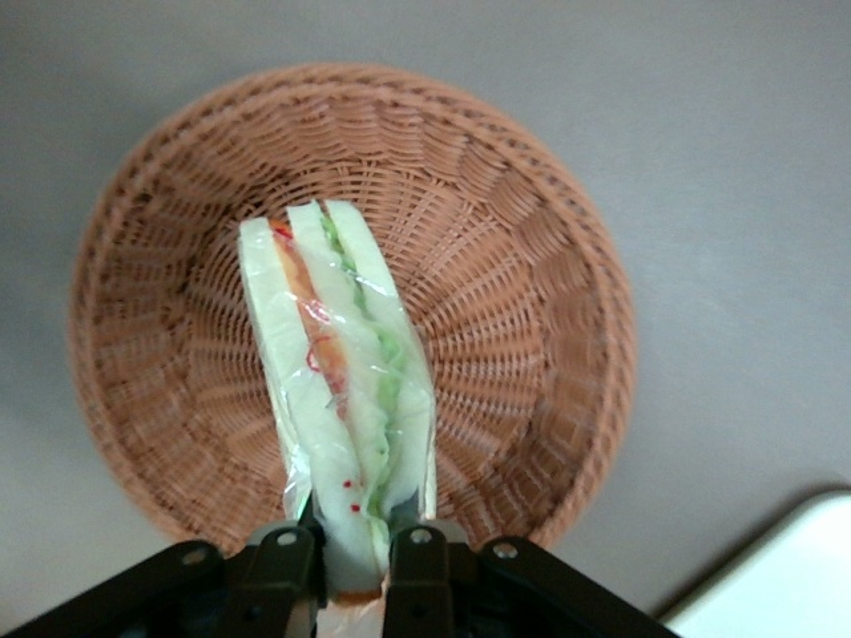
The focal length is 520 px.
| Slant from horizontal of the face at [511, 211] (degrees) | 62 |
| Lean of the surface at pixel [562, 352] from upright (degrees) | 28 |
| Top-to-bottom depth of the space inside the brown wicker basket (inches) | 1.7 |
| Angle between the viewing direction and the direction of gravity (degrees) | 15 |
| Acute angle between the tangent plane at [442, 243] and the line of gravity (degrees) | 84 |
